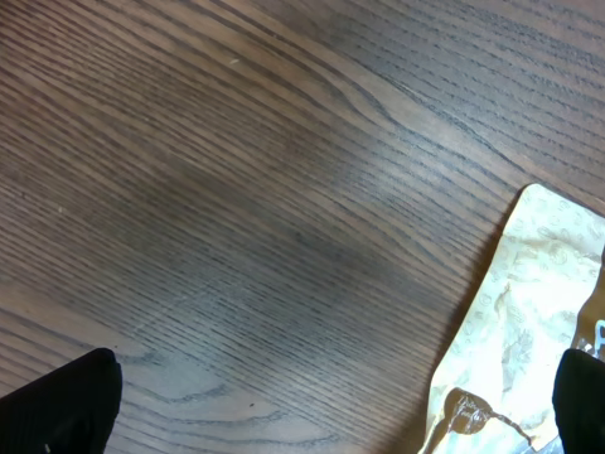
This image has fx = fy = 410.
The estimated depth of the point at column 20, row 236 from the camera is 19.8 cm.
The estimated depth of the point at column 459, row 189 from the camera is 18.1 cm.
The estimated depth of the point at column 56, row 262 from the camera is 19.9 cm.
